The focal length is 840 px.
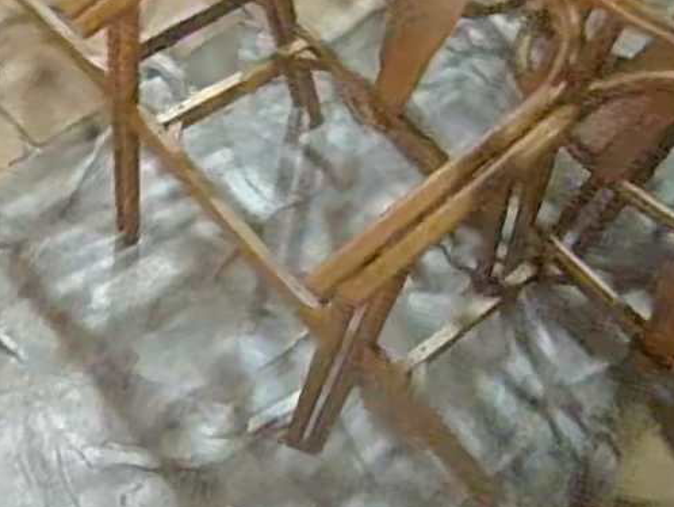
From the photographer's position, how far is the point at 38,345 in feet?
5.04

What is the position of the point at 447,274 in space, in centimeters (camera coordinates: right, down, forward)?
(20.5, 3.7, 162.6)

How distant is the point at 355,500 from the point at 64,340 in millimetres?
596

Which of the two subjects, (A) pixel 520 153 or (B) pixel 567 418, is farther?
(B) pixel 567 418

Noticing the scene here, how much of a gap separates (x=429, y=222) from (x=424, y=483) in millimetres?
650

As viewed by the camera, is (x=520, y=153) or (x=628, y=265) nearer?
(x=520, y=153)

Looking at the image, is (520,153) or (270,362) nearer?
(520,153)

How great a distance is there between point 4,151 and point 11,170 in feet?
0.42

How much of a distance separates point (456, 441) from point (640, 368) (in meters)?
0.34

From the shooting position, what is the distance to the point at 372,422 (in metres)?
1.48

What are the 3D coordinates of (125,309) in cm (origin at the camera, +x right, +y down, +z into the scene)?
(-40.0, 10.5, 156.8)

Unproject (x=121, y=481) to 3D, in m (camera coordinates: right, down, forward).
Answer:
(-0.363, 0.379, 1.418)

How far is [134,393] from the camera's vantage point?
1.51m

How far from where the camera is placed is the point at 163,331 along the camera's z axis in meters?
1.56

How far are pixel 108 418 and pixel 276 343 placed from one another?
0.33 m

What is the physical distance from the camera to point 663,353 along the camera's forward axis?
1.47 meters

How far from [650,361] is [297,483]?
62.9 cm

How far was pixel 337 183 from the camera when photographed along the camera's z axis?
5.581 feet

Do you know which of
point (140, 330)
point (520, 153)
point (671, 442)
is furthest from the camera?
point (140, 330)

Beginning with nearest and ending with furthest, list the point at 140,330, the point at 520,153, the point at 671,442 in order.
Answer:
the point at 520,153
the point at 671,442
the point at 140,330

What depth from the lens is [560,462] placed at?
152.3 cm

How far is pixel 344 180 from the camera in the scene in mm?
1701

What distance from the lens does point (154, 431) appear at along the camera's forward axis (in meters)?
1.45
